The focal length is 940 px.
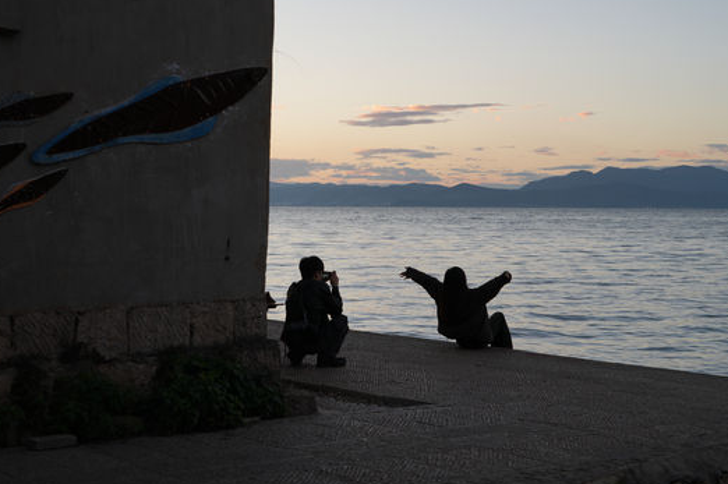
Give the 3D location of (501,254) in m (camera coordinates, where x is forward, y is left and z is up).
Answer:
(53.87, -7.86, -0.72)

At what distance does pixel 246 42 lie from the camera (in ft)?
25.5

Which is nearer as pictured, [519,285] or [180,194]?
[180,194]

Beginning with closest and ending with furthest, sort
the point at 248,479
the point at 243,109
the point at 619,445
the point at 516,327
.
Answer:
the point at 248,479, the point at 619,445, the point at 243,109, the point at 516,327

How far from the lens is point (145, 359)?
7266mm

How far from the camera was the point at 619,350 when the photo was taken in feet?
66.0

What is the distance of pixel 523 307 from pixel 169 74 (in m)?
21.2

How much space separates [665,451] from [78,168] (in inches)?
179

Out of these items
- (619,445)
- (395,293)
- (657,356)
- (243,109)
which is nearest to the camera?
(619,445)

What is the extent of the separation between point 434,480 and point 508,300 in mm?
24214

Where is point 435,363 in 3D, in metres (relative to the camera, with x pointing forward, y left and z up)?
(10.91, -0.83, -1.40)

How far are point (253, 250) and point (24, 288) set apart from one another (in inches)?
77.4

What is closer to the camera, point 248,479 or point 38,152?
point 248,479

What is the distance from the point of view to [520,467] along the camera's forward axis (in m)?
5.75

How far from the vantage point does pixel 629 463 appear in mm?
5940

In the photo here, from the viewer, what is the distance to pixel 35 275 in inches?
262

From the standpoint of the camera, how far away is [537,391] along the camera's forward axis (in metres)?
8.92

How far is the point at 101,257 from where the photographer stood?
701 cm

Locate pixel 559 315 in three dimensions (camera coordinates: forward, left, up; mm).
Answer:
(25587, -5317, -2005)

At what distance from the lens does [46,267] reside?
264 inches

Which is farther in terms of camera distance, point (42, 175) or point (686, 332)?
point (686, 332)

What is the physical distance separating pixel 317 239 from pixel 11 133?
216 feet

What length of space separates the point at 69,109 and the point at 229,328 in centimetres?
222
